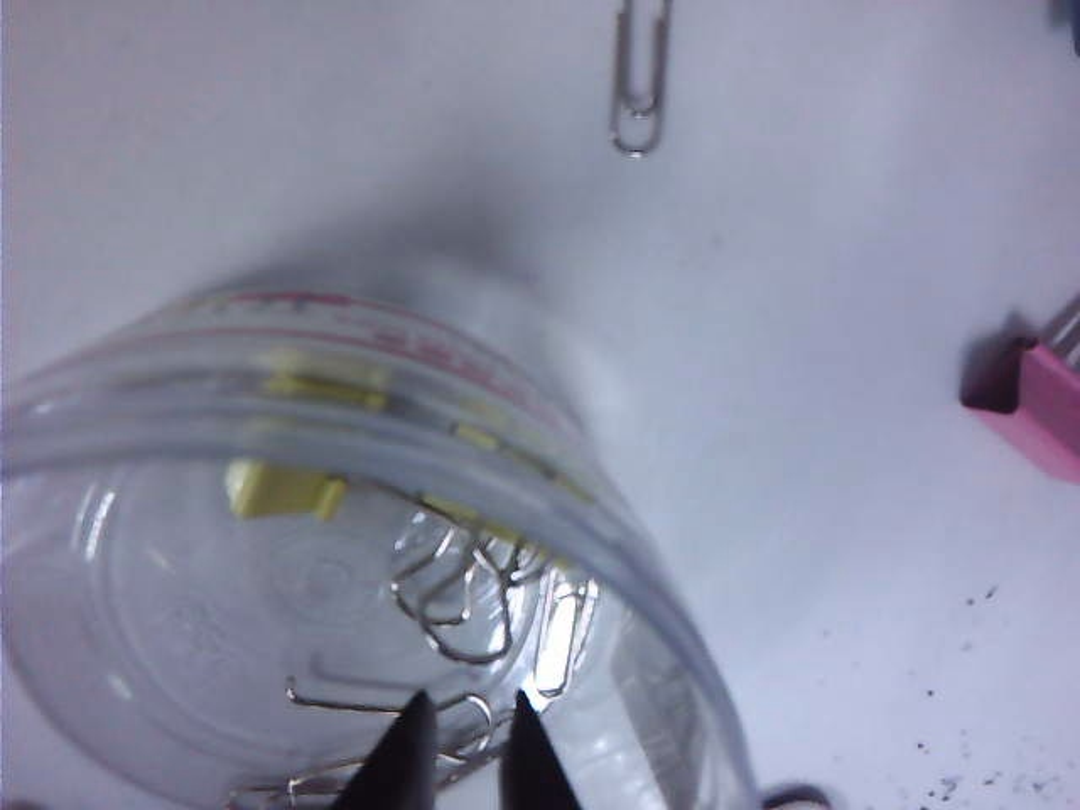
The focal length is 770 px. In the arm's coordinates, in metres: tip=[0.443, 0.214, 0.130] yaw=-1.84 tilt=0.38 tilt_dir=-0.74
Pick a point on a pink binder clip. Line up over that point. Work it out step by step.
Pink binder clip: pixel (1030, 395)
Spot straight below the gripper: (462, 571)
Gap right in the image ≈ 0.097 m
Gap up in the image ≈ 0.031 m
Image right, in the arm's axes = (cos(yaw), sin(yaw)) = (cos(-1.84), sin(-1.84)) = (-0.266, -0.964)
Image up, in the arm's axes = (-sin(yaw), cos(yaw)) = (0.964, -0.266)
Move = gap right · image right + gap up · image up = 0.097 · (-0.266, -0.964) + 0.031 · (0.964, -0.266) = (0.004, -0.102) m
New position = tip + move = (0.443, 0.214) + (0.004, -0.102) = (0.447, 0.112) m
Length of the move = √(0.004² + (-0.102)²) = 0.102 m
Lined up before the move (within 0.02 m)? 0.102 ≥ 0.02, so no
